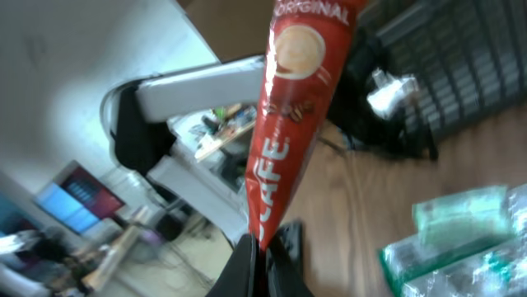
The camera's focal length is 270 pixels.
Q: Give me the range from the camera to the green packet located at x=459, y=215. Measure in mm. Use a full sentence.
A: Seen from the camera, the green packet located at x=459, y=215 lies at a depth of 365 mm.
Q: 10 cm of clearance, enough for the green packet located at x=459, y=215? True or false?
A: true
